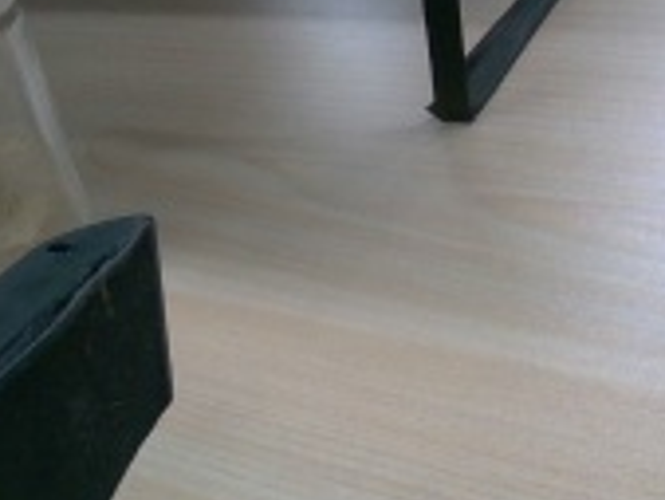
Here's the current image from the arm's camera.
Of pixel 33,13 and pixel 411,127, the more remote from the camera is pixel 33,13.
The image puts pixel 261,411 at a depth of 9.1 inches.
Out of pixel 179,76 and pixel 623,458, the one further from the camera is pixel 179,76.
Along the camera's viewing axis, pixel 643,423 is 8.1 inches out.
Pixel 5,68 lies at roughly 9.3 inches from the camera.
